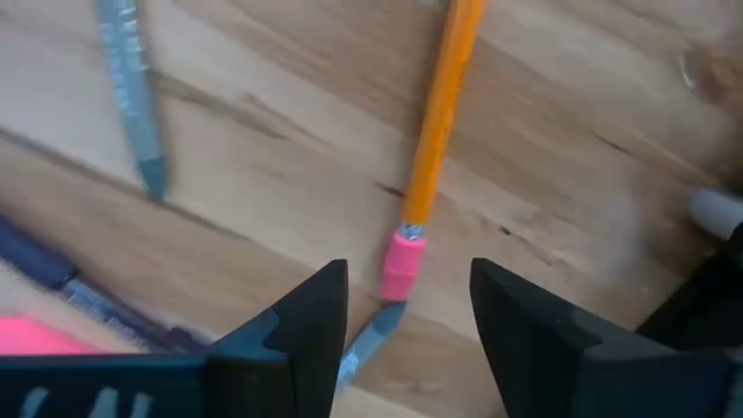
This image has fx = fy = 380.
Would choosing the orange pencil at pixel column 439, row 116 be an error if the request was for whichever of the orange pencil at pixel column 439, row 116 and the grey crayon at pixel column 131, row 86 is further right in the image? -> no
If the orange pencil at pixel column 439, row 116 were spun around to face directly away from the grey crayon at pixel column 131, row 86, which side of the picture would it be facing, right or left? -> right
